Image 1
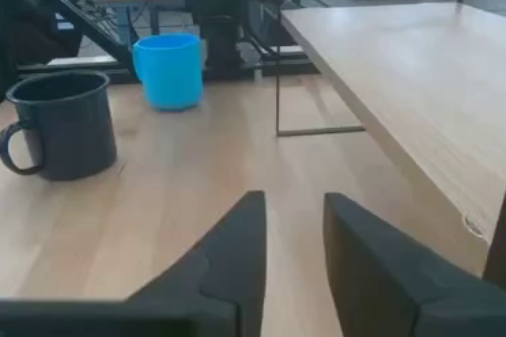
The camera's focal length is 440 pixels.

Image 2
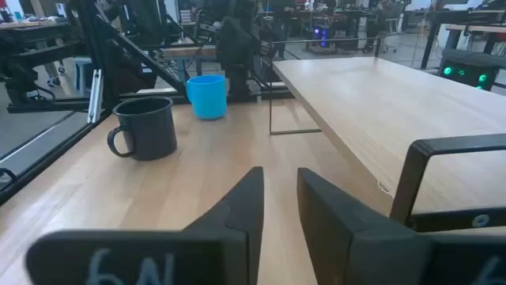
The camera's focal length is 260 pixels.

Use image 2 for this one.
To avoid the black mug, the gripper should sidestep right.
